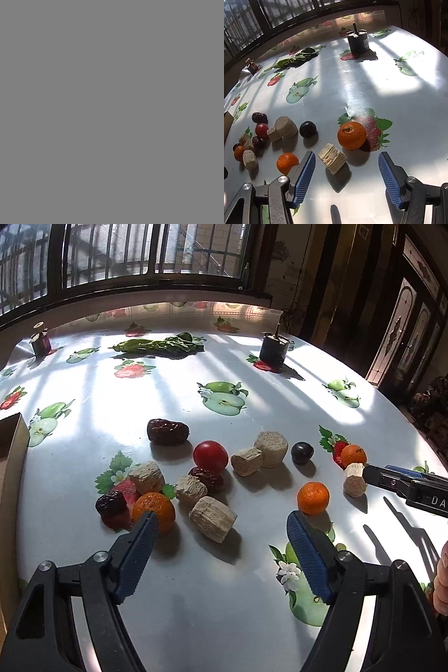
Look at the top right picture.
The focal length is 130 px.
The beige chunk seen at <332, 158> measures 0.030 m across.
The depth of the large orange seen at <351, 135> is 0.148 m.
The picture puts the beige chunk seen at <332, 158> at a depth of 0.136 m.
